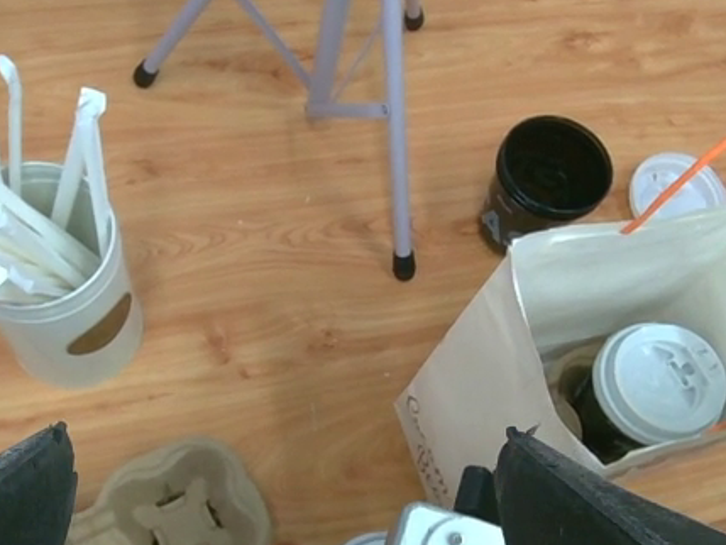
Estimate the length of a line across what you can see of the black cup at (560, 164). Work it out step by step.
True span ~ 9.8 cm
Opposite edges: (488, 198), (601, 146)
Span in pixels = sqrt((601 - 488)**2 + (198 - 146)**2) = 124 px
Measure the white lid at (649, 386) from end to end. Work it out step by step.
True span ~ 8.8 cm
Opposite edges: (602, 410), (716, 354)
Span in pixels = sqrt((716 - 602)**2 + (410 - 354)**2) = 127 px
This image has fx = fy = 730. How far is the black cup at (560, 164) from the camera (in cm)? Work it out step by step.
Depth = focal length * true span / span in pixels = 730 * 9.8 / 124 = 57.7 cm
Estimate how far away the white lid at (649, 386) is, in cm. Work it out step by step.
Depth = focal length * true span / span in pixels = 730 * 8.8 / 127 = 50.6 cm
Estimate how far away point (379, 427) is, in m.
0.588
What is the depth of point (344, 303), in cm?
62.2
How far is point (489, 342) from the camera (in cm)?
38.4
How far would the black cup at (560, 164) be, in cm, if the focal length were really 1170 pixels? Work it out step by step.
Depth = focal length * true span / span in pixels = 1170 * 9.8 / 124 = 92.5 cm
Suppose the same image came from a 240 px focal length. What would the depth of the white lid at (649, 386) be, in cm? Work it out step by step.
Depth = focal length * true span / span in pixels = 240 * 8.8 / 127 = 16.6 cm
